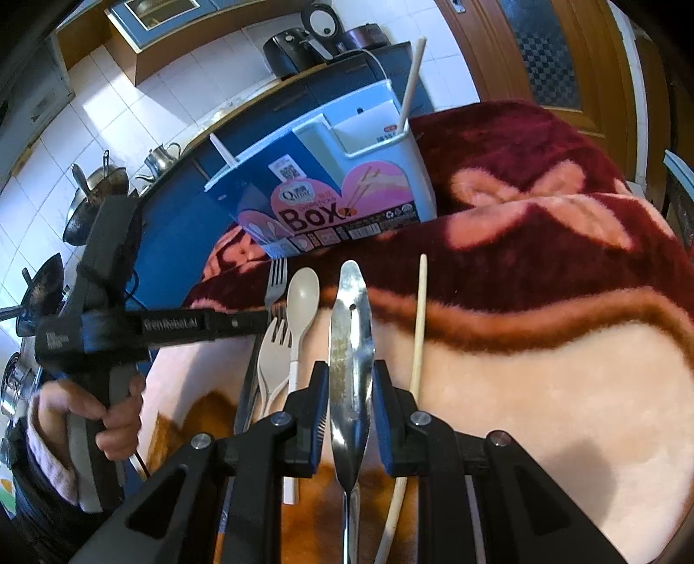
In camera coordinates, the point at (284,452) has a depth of 6.9cm.
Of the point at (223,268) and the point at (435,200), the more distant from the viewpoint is the point at (223,268).
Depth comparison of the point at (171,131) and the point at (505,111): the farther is the point at (171,131).
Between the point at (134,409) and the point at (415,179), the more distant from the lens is the point at (415,179).
